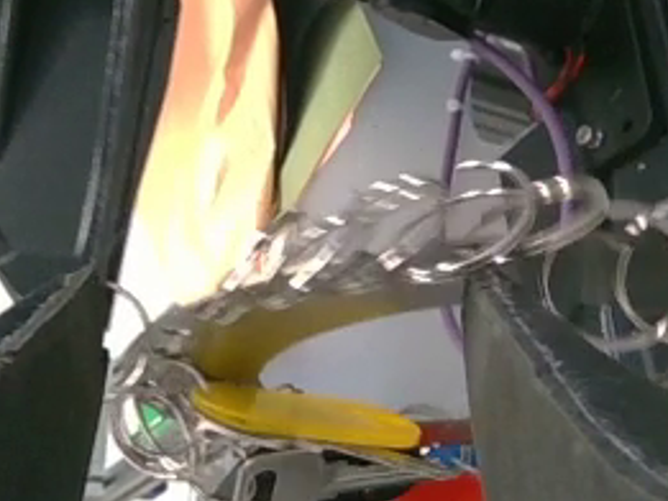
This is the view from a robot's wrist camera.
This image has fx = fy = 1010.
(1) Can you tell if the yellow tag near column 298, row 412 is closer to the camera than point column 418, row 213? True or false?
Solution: false
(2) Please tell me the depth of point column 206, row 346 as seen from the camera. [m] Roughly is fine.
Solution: about 0.17 meters
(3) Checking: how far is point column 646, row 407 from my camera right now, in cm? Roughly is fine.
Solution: about 9 centimeters
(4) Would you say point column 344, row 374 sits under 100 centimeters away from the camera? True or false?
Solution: true
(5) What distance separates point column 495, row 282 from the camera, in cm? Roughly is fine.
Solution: about 14 centimeters
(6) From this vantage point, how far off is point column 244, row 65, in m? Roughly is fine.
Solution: about 0.88 meters
